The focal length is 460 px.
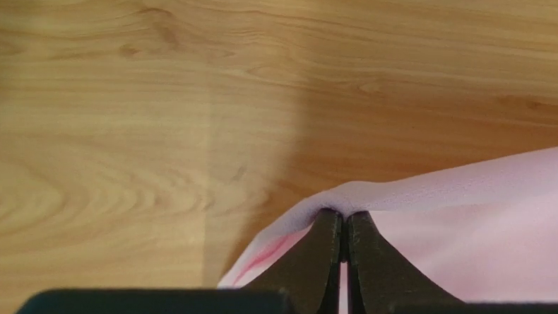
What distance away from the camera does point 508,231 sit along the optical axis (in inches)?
9.07

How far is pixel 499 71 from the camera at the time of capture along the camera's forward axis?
220 mm

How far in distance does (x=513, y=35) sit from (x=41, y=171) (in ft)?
0.799

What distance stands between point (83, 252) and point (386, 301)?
0.700 feet

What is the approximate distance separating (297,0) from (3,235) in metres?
0.185

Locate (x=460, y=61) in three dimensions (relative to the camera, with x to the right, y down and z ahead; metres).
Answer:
(0.092, -0.048, 0.220)

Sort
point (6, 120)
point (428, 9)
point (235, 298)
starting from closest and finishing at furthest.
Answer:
1. point (235, 298)
2. point (428, 9)
3. point (6, 120)

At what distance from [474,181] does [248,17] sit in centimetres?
13.5

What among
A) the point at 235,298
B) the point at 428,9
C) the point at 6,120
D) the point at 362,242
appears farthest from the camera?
the point at 6,120

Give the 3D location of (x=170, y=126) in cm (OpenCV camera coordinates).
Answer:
(-5.2, -1.5, 23.3)

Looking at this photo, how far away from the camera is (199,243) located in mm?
245

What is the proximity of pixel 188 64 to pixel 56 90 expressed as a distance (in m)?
0.063

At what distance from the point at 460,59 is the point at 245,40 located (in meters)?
0.107

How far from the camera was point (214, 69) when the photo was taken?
0.227 metres

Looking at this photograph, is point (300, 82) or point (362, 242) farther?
point (300, 82)

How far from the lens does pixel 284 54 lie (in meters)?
0.224

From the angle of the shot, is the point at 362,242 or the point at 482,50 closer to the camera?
the point at 362,242

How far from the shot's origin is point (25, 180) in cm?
24.2

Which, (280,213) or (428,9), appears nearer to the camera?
(428,9)

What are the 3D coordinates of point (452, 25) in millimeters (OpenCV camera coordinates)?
(86, -65, 217)

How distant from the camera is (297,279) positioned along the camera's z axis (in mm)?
84

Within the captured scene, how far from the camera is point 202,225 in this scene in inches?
9.56

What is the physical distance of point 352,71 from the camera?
22.4cm
